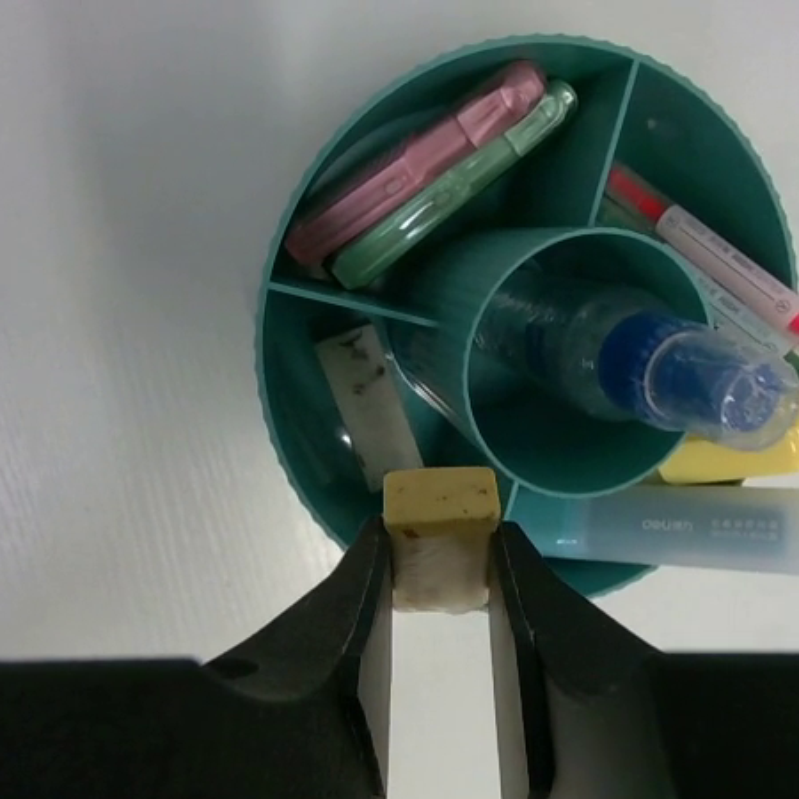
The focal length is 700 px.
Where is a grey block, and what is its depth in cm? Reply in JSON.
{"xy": [364, 405], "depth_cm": 23.0}
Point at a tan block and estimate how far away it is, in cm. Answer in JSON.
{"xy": [441, 503], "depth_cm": 13.1}
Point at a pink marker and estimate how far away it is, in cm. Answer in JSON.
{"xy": [411, 164], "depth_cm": 18.3}
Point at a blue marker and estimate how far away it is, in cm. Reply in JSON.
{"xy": [657, 364], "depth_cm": 14.2}
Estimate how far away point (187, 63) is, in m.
0.223
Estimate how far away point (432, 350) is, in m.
0.176
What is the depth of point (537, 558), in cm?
11.8
